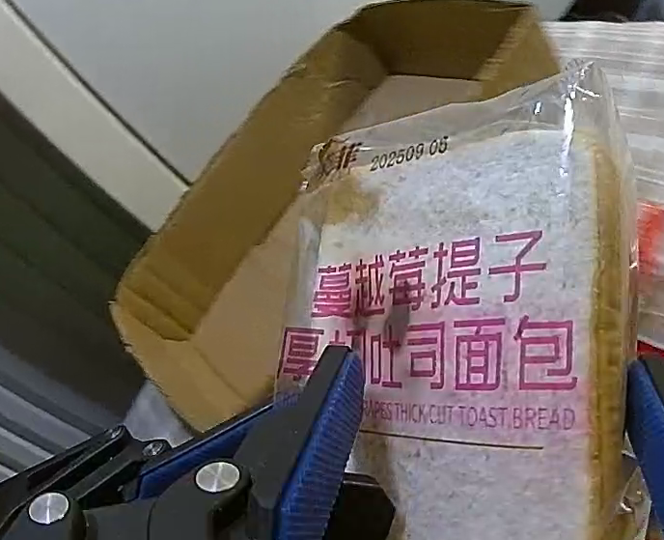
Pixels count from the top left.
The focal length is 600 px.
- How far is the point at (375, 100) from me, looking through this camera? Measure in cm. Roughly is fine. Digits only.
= 41
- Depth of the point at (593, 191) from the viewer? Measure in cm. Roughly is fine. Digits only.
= 10
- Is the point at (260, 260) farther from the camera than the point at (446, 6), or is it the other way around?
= point at (260, 260)
